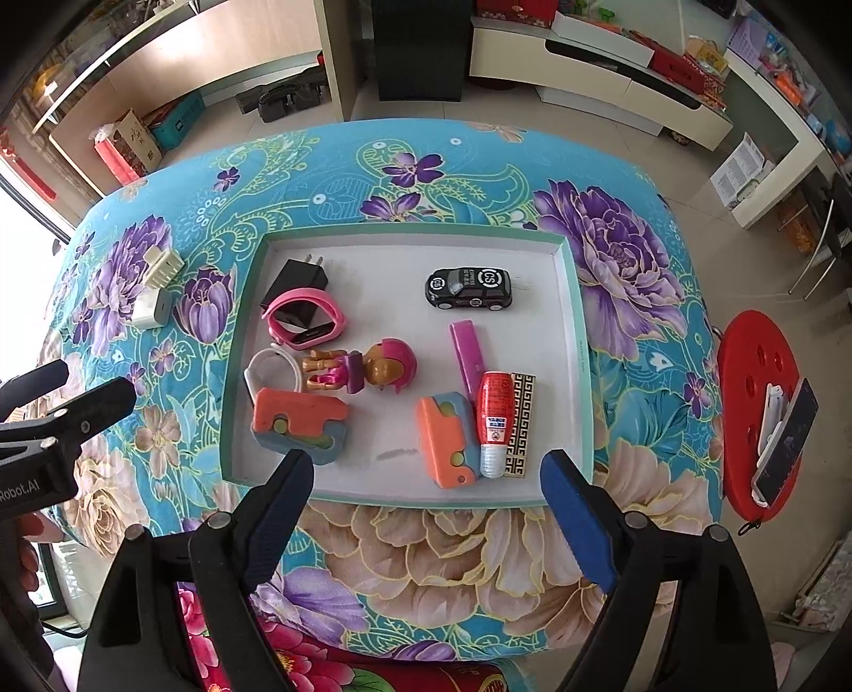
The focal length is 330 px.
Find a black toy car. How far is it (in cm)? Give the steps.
Position in the image: (469, 288)
Opposite edges: (425, 287), (511, 289)
Apparent span = sqrt((511 - 425)**2 + (289 - 287)**2) = 86 px
True span ~ 7.1 cm
Depth = focal length * true span / apparent span = 330 * 7.1 / 86 = 27.2 cm
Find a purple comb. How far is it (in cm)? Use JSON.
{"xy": [467, 352], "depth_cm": 25.5}
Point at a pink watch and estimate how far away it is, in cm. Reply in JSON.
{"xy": [304, 320], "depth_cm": 26.0}
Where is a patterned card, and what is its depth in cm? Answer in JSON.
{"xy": [521, 426], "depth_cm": 23.5}
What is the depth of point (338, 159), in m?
0.318
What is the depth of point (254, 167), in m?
0.319
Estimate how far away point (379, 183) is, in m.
0.310
